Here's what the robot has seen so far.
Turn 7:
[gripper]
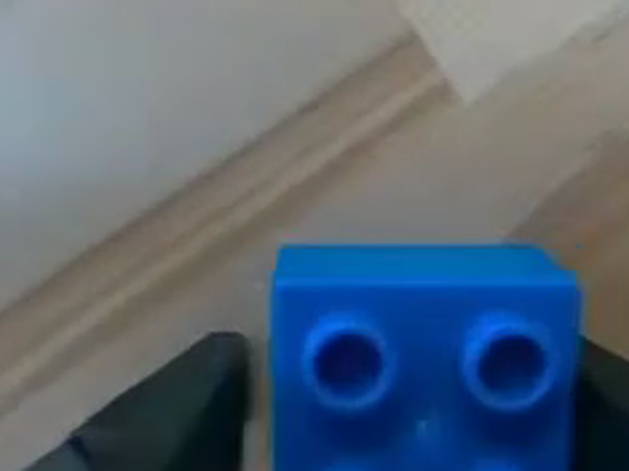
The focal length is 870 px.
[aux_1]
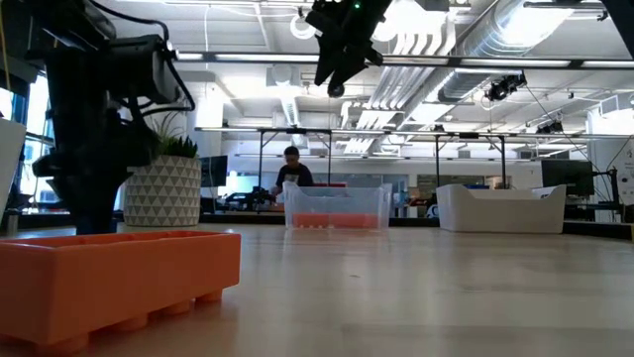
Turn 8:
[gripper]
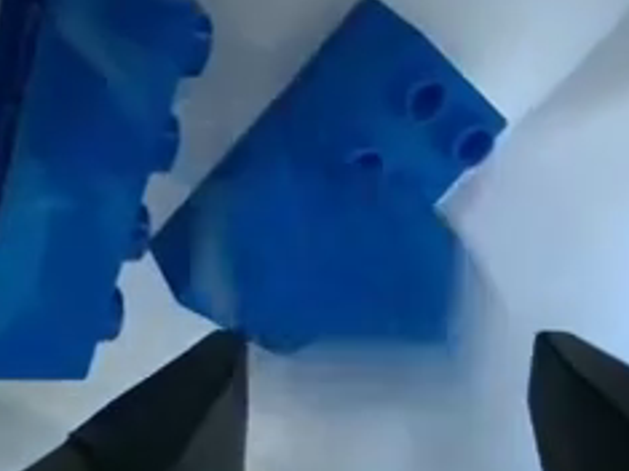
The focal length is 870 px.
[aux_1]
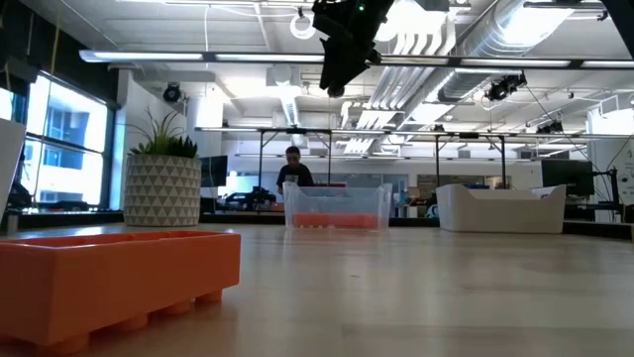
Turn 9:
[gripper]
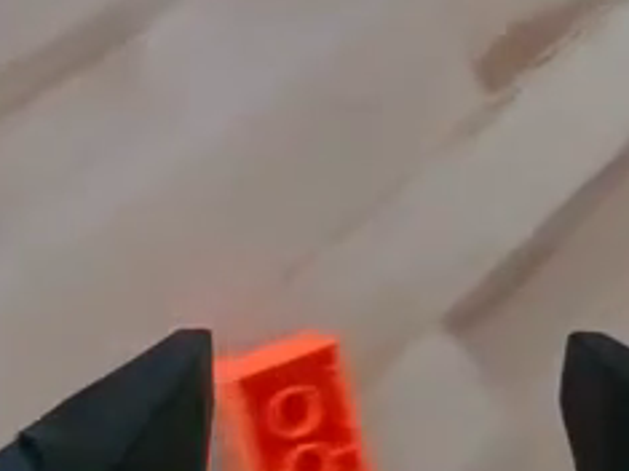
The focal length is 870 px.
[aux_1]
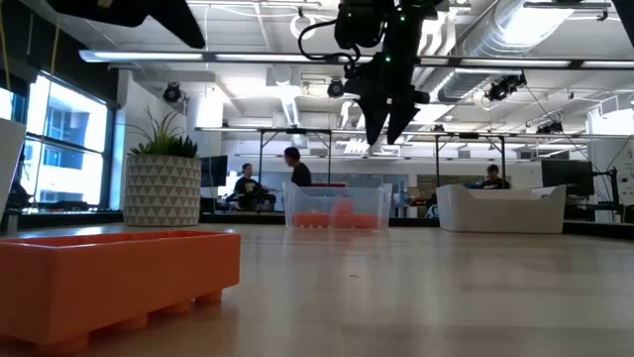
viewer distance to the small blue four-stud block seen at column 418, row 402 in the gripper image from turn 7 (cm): 9.0
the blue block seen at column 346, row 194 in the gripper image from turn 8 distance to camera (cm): 15.8
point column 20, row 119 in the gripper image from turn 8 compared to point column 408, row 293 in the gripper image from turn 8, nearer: point column 20, row 119 in the gripper image from turn 8
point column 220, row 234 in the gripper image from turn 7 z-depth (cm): 10.3
